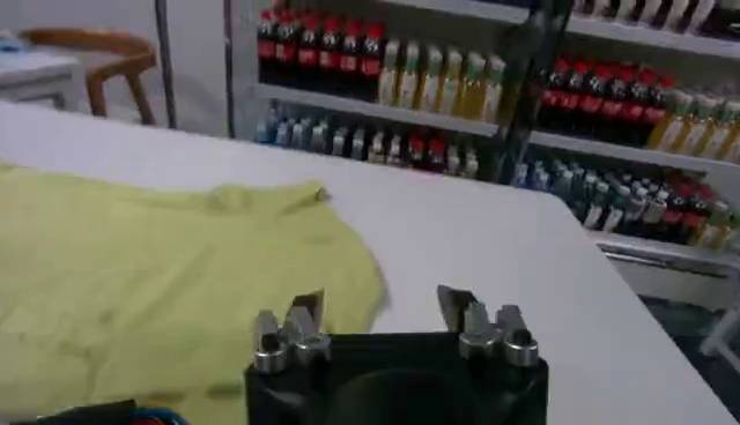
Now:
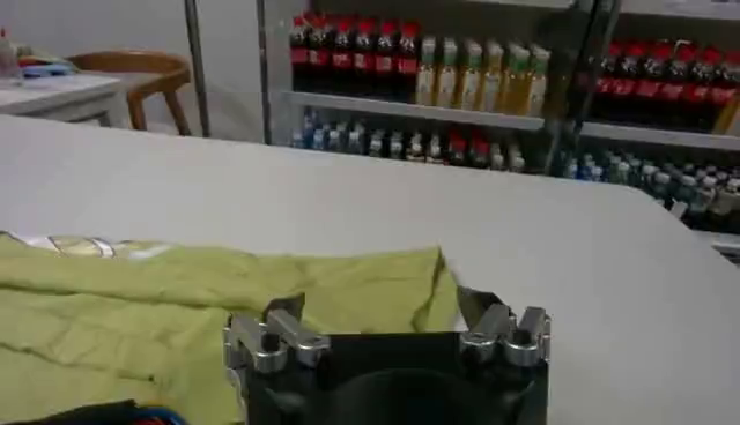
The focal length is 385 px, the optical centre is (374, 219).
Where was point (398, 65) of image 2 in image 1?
[362, 65]
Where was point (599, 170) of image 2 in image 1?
[547, 176]
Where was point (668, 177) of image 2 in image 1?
[607, 186]
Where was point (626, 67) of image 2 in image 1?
[572, 82]
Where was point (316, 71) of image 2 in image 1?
[282, 65]
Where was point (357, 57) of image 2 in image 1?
[323, 54]
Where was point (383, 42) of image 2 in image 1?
[348, 41]
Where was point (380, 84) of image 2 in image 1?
[344, 83]
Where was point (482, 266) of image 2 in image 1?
[401, 256]
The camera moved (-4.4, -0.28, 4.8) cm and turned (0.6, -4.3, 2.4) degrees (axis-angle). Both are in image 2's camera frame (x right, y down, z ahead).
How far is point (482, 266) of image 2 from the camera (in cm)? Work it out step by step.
In image 1: (401, 256)
Lens distortion: small
Corrected for the turn = (401, 256) rotated by (-0.6, 4.3, -2.4) degrees = (432, 259)
Disparity in x = 432 - 482 = -50 px
Pixels from centre = 432 - 374 = 58 px
Depth = (focal length * move right - pixels from centre * move ahead) / disparity = (385 * (-4.4) - 58 * 4.8) / (-50) = (-1694 - 278.4) / (-50) = -1972.4 / (-50) = 39.4 cm
